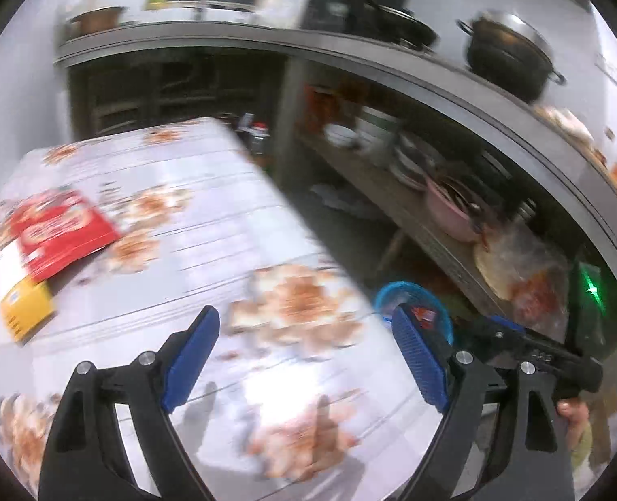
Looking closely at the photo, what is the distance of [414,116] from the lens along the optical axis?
0.904 meters

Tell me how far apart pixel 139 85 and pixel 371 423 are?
161.4 cm

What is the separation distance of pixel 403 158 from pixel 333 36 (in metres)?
0.462

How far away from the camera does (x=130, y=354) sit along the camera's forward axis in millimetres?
159

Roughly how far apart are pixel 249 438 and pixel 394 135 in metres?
0.935

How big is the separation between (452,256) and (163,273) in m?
0.631

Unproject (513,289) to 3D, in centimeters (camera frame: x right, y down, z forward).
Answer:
(53.3, 10.6, 47.5)

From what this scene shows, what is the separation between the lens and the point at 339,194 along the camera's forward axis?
1.244 metres

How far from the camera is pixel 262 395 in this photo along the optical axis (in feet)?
0.568

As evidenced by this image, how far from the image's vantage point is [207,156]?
40.9 cm

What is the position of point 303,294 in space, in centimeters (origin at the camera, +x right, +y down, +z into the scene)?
(-0.5, 4.5, 25.2)

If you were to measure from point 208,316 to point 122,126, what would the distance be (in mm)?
1570

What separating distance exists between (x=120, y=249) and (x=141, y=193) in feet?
0.376

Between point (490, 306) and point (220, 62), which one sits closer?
point (490, 306)

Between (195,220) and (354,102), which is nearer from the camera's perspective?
(195,220)

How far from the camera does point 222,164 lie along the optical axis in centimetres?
39.7

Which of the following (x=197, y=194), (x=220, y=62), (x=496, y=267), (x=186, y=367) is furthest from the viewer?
(x=220, y=62)

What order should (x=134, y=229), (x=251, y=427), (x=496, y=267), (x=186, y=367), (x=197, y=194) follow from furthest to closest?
(x=496, y=267)
(x=197, y=194)
(x=134, y=229)
(x=251, y=427)
(x=186, y=367)

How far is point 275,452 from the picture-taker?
0.141m

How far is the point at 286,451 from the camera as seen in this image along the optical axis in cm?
14.3

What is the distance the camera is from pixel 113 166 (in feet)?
1.074

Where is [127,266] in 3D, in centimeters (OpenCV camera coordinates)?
(-19.6, 1.8, 21.6)

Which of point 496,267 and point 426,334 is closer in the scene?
point 426,334
